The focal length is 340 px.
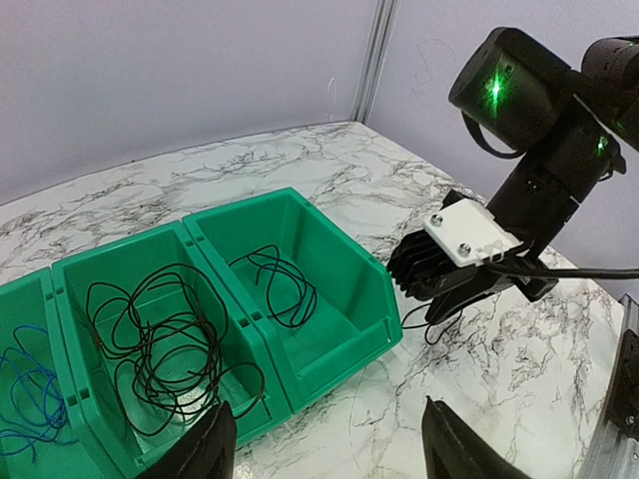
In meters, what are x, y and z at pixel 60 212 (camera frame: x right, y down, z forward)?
(-0.365, -0.047, 0.364)

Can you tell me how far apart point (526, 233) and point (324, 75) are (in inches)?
23.88

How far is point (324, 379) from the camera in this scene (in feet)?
0.763

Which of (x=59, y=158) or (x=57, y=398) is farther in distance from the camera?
(x=59, y=158)

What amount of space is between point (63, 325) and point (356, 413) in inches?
9.09

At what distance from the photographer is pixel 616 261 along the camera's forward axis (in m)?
0.458

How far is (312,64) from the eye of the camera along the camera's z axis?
2.067 ft

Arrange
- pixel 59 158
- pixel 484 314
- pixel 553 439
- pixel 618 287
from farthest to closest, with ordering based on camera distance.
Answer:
pixel 618 287, pixel 59 158, pixel 484 314, pixel 553 439

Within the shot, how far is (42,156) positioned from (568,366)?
78.9cm

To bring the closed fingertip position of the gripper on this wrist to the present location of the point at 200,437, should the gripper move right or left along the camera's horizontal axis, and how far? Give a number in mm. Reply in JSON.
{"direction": "left", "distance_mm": 32}

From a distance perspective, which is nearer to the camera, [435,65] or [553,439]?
[553,439]

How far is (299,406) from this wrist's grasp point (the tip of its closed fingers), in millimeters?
139

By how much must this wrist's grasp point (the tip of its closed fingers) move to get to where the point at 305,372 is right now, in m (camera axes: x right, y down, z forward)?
(-0.015, 0.035, 0.132)

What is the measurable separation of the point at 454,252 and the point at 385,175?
423 mm

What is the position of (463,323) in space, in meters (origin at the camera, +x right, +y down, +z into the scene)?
(0.153, 0.086, 0.345)

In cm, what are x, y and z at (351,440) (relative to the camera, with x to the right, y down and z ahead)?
(2.1, 15.2, 23.4)

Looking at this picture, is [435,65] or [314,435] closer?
[314,435]

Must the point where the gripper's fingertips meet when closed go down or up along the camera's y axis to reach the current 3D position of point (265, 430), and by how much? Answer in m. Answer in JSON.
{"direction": "down", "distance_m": 0.069}

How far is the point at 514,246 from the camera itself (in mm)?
195

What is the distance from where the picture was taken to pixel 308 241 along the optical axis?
335 mm

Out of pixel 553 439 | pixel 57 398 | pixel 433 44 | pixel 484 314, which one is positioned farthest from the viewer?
pixel 433 44

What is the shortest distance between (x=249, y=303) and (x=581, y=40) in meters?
0.639

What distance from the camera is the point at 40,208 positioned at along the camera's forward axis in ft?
1.183

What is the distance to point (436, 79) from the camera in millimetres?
629

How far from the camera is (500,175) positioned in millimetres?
600

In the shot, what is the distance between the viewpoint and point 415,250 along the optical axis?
0.584 ft

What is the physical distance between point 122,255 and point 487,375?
1.167 ft
